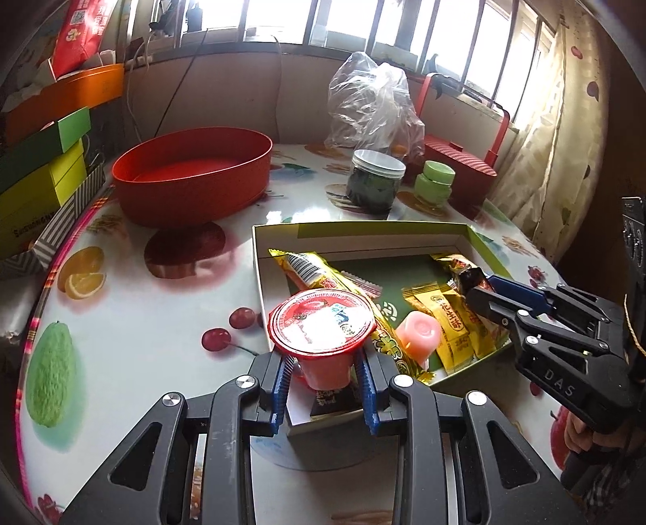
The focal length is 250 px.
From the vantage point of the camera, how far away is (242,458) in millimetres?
49

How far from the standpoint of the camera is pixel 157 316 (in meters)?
0.155

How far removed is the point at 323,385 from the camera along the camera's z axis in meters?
0.110

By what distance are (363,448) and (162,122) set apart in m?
0.629

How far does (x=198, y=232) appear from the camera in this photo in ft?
0.742

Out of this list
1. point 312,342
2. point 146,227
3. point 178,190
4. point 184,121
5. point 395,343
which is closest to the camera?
point 312,342

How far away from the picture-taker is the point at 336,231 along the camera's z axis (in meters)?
0.217

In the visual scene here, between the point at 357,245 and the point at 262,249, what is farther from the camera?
the point at 357,245

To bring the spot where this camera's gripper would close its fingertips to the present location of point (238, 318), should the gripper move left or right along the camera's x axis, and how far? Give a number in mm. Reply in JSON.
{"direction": "left", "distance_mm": 59}

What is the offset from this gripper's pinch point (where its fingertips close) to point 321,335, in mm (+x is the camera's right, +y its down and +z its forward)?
(1, -8, -29)

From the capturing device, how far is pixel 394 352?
126 mm

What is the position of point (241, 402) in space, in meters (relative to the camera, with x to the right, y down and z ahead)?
(-0.026, 0.042, 0.070)

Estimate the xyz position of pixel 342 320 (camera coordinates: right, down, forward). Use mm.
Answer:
(10, 22, 109)

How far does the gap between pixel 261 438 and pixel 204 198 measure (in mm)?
209

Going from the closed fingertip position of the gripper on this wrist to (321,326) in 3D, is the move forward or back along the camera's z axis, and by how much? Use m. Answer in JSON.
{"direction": "back", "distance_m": 0.025}

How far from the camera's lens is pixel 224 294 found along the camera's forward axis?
182mm

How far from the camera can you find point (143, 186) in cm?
18.3

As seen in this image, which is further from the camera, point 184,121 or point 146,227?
point 184,121

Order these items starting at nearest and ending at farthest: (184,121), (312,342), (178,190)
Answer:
(312,342) → (178,190) → (184,121)

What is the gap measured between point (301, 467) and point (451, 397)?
94 millimetres

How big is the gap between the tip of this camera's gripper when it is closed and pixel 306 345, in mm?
34

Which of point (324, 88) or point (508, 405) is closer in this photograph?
point (508, 405)

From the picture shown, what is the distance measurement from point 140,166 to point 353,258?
337 millimetres

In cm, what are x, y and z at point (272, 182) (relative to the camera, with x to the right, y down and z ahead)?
(-6.7, -12.3, 32.3)

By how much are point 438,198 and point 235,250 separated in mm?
307

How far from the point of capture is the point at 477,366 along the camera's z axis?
0.150 m

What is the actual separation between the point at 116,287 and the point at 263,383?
6.99 inches
